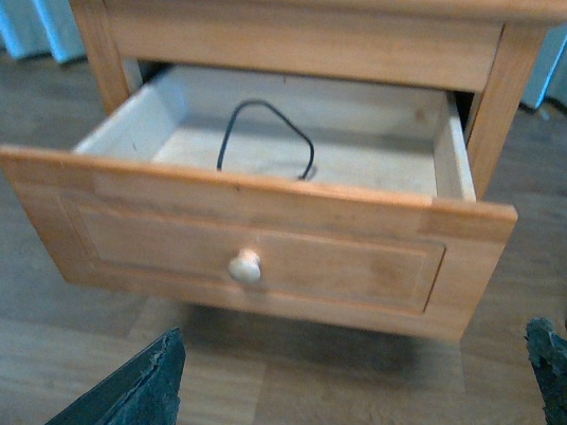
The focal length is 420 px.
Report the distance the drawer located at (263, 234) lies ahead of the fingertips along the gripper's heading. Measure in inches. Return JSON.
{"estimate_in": 7.8}
